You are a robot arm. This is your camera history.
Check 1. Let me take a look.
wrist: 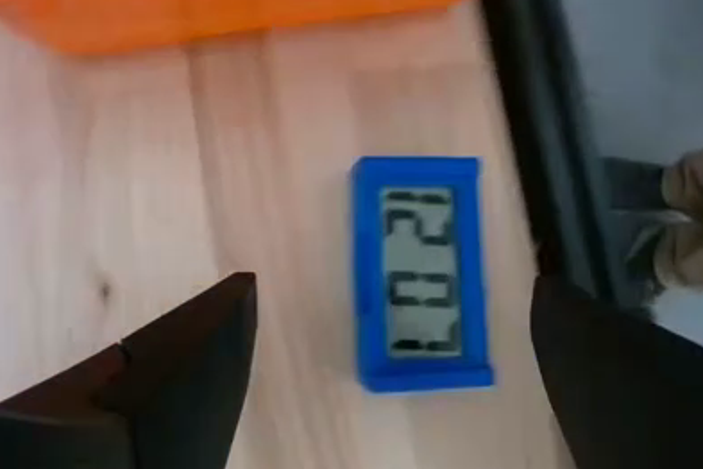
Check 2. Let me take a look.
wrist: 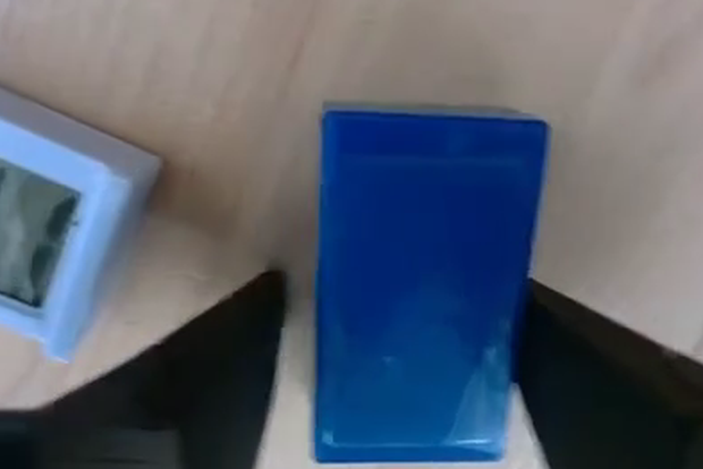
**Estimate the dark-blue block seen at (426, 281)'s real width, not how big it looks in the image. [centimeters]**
2.9 centimetres.

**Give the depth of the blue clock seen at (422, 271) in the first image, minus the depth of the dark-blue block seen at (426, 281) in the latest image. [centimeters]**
8.3 centimetres.

